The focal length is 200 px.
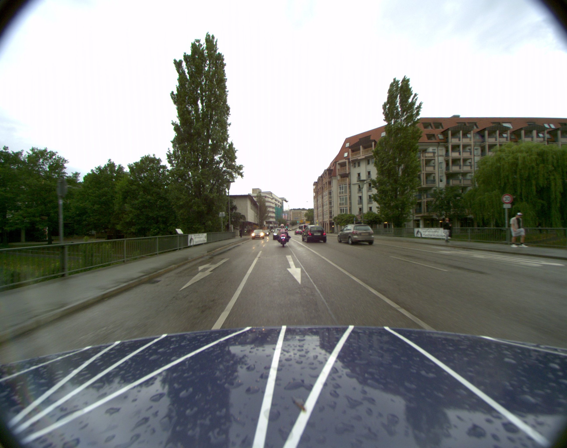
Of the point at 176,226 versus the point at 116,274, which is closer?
the point at 116,274

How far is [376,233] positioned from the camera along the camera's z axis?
13.1 m

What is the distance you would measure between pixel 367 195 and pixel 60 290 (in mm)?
48656

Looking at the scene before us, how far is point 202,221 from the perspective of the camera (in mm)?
29071

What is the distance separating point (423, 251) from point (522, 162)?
3130 cm

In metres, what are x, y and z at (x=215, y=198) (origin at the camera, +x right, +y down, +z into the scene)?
(-9.37, -3.79, 26.94)

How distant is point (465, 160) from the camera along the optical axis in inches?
1603

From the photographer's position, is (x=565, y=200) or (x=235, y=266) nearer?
(x=235, y=266)

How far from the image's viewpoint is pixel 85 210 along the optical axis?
2785 centimetres

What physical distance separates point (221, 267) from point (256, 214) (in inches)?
2244

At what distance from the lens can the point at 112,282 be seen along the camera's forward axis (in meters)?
5.97

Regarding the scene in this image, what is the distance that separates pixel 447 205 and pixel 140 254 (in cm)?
4082

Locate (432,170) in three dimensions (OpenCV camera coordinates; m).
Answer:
(28.91, -10.90, 38.88)

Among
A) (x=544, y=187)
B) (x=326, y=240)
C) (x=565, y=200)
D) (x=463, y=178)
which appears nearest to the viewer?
(x=326, y=240)

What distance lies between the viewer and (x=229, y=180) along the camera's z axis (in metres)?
29.5

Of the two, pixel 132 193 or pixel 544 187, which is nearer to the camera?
pixel 132 193

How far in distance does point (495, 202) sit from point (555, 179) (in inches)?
240

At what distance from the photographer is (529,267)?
6.85m

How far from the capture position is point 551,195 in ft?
87.8

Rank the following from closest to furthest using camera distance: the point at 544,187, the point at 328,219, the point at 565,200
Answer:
1. the point at 565,200
2. the point at 544,187
3. the point at 328,219

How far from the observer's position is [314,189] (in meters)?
75.4

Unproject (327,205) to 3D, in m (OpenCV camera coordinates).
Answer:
(12.31, -5.85, 56.71)

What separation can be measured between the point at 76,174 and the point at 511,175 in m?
68.1
